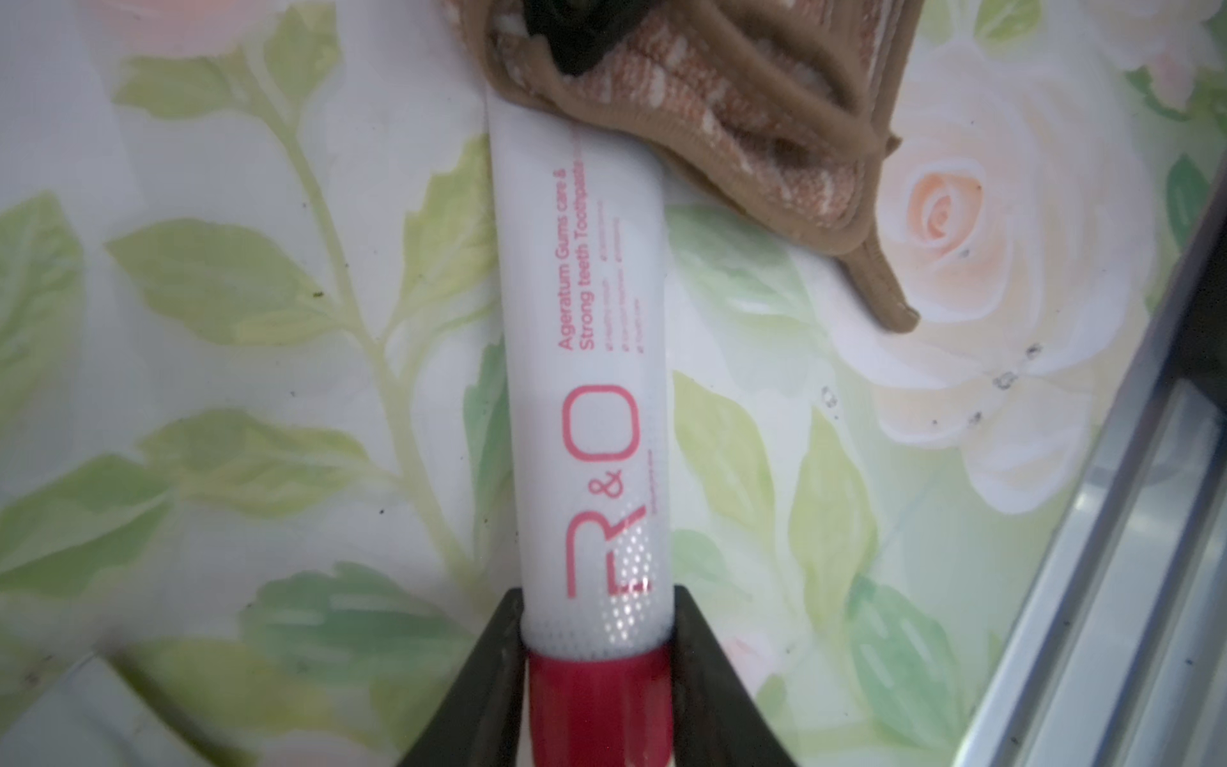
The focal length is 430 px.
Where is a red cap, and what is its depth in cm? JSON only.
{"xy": [598, 707], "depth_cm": 7.5}
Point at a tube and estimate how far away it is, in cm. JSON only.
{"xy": [577, 177], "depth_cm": 9.3}
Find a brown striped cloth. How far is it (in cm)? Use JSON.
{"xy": [756, 89], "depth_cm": 9.3}
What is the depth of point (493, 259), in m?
0.106
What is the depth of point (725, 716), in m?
0.063
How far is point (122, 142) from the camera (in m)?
0.097
